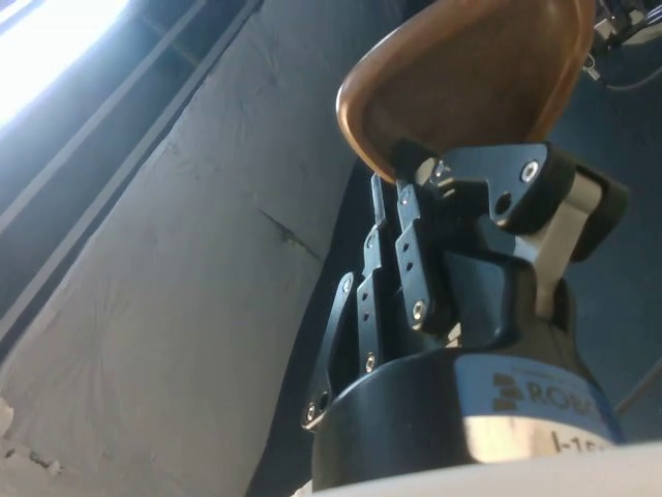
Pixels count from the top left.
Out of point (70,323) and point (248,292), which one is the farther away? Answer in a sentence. Of point (70,323) and point (248,292), the more distant from the viewpoint is point (248,292).
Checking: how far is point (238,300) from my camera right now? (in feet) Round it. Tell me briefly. The camera sees point (238,300) at a depth of 7ft.
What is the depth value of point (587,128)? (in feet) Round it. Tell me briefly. In this image, the depth of point (587,128) is roughly 6ft.
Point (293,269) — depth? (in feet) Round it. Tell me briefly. The scene depth at point (293,269) is 8ft.
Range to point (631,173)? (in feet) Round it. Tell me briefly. From the lens, point (631,173) is about 5ft away.
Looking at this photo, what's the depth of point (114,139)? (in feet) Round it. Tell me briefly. Point (114,139) is at a depth of 7ft.
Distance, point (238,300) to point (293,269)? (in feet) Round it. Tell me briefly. Point (238,300) and point (293,269) sit about 1ft from each other.
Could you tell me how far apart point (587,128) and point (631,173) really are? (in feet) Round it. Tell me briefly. The distance of point (587,128) from point (631,173) is about 1ft.
